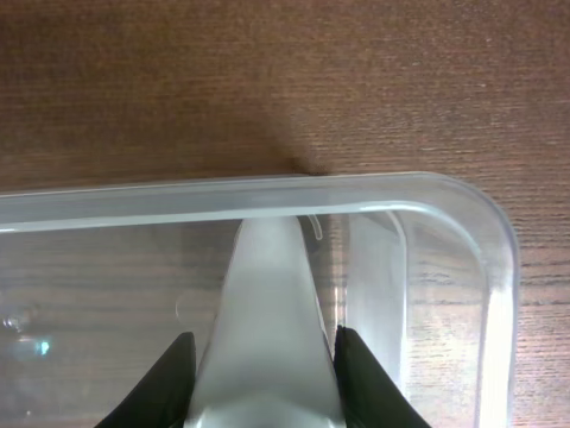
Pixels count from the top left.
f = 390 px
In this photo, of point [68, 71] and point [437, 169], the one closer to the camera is point [68, 71].
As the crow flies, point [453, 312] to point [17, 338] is 21 cm.
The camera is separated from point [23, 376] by 17 cm.
